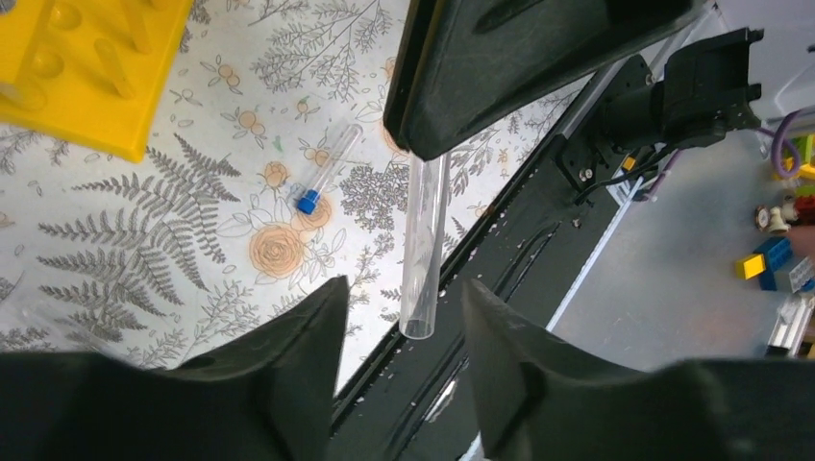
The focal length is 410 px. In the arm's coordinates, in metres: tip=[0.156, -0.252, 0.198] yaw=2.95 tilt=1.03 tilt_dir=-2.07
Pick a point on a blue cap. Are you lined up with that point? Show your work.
Blue cap: pixel (307, 204)
Where the gripper would land, going straight down: (295, 276)
Error right in the image ~ 0.005 m
Error up in the image ~ 0.054 m
Image right, in the arm's axes = (cos(yaw), sin(yaw)) = (cos(2.95), sin(2.95)) = (-0.982, 0.190)
Image up, in the arm's axes = (-sin(yaw), cos(yaw)) = (-0.190, -0.982)
Move = error right * image right + error up * image up = 0.005 * (-0.982, 0.190) + 0.054 * (-0.190, -0.982) = (-0.015, -0.052) m
Goal = tip + move = (0.156, -0.252) + (-0.015, -0.052) = (0.141, -0.304) m
Length of the move = sqrt((-0.015)**2 + (-0.052)**2) = 0.054 m
Lined up (within 0.02 m)? 0.054 >= 0.02, so no
